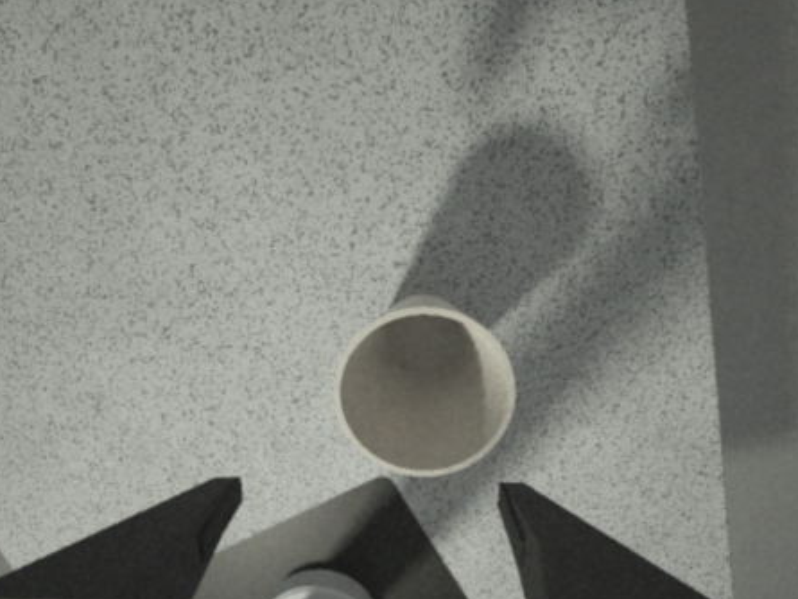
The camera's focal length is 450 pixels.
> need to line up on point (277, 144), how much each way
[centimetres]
You'd go 6.6 centimeters left and 13.0 centimeters up.
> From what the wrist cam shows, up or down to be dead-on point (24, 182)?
The gripper should go up.
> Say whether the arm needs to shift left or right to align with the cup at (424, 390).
My answer: right.
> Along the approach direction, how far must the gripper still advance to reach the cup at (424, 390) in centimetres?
14.6 centimeters ahead.
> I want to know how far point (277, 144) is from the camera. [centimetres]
Close to 27.1 centimeters.
